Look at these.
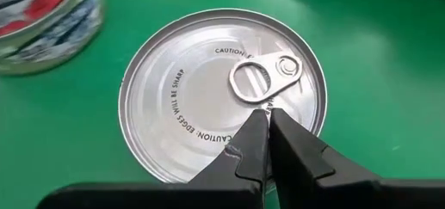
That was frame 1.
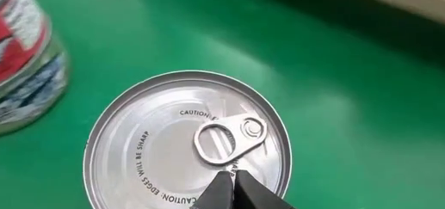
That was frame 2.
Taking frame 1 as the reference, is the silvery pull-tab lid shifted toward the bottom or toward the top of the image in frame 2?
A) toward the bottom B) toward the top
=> A)
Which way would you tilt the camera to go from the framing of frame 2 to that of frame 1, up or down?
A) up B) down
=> B)
